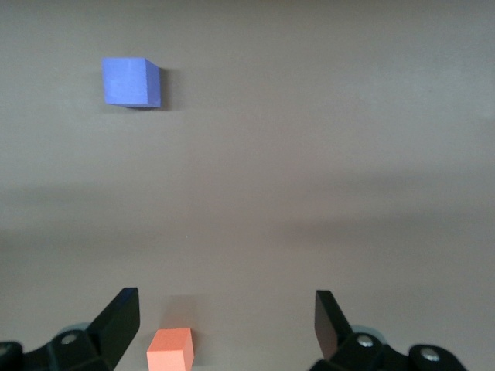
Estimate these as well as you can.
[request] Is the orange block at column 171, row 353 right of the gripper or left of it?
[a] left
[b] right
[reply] a
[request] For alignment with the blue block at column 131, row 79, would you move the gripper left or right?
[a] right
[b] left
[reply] b
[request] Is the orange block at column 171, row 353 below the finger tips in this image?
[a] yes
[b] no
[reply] a
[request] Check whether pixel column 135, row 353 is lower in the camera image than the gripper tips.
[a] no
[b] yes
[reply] b
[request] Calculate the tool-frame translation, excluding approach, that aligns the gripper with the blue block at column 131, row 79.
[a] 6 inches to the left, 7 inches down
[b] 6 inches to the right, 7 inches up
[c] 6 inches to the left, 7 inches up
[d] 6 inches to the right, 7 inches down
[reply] c
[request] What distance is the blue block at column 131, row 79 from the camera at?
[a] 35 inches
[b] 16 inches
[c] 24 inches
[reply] b
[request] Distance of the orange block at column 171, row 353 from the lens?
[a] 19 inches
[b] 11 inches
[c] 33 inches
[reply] a
